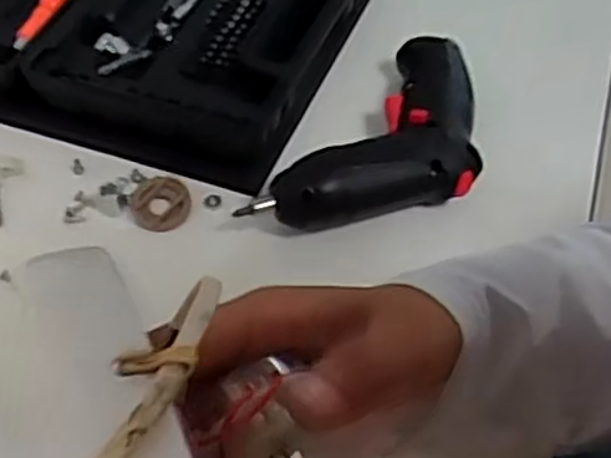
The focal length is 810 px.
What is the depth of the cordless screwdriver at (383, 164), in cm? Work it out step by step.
Edge pixels: (281, 223), (459, 47)
Actual size across the view ≈ 14.7 cm
Apparent size = √((459 − 281)² + (223 − 47)²) = 250 px
Depth = focal length × actual size ÷ apparent size = 810 × 14.7 ÷ 250 = 47.6 cm
